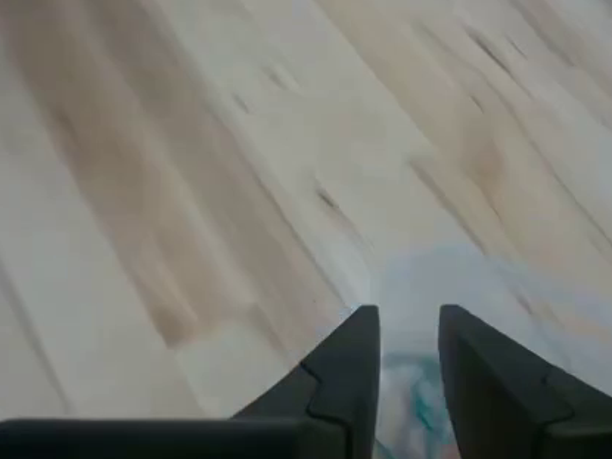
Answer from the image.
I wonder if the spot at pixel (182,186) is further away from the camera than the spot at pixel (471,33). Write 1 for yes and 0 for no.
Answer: 0
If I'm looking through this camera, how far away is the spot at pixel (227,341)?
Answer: 8.8 inches
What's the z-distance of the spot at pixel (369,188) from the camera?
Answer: 10.2 inches
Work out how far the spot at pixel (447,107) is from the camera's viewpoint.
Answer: 11.2 inches
